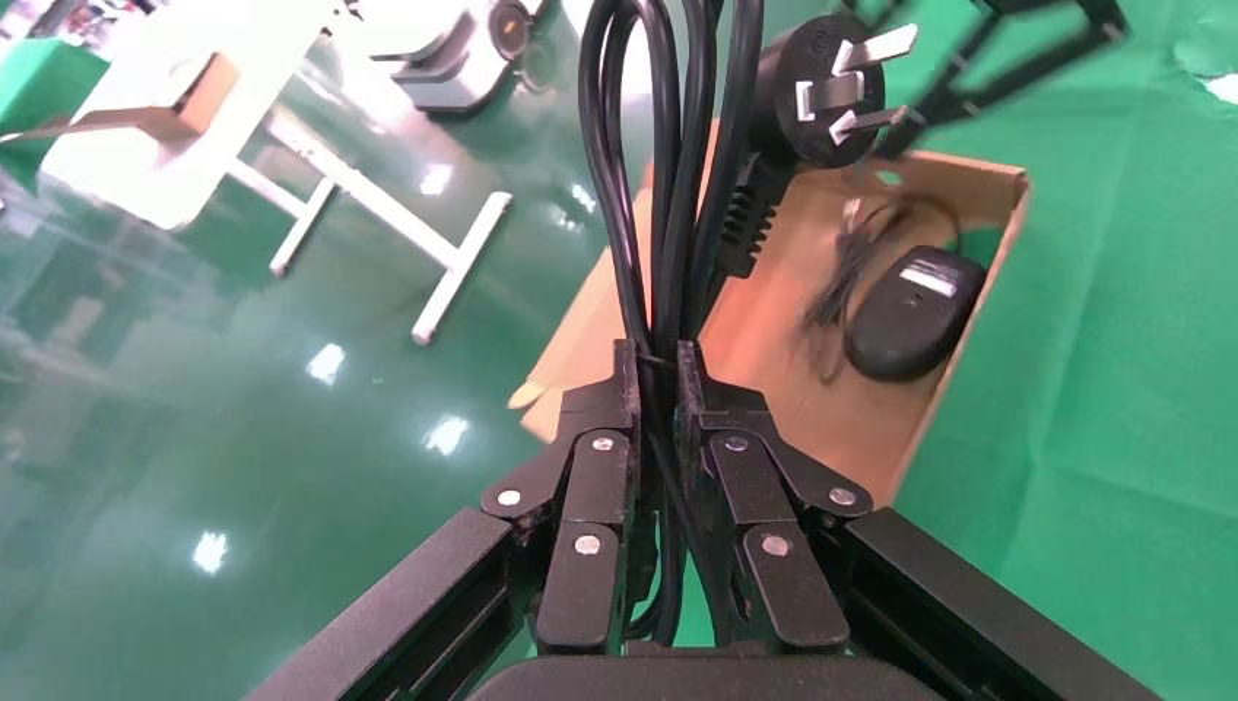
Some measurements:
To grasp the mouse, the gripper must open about 0.064 meters.
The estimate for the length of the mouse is 0.093 meters.
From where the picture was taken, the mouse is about 0.405 meters away.
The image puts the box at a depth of 0.403 meters.
